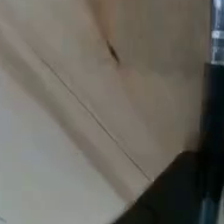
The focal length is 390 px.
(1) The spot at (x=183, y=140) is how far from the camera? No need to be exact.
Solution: Approximately 4 in
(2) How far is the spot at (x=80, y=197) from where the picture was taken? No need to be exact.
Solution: Approximately 4 in
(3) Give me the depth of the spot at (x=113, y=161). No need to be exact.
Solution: Approximately 4 in
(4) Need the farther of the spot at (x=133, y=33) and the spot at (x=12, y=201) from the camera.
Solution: The spot at (x=12, y=201)
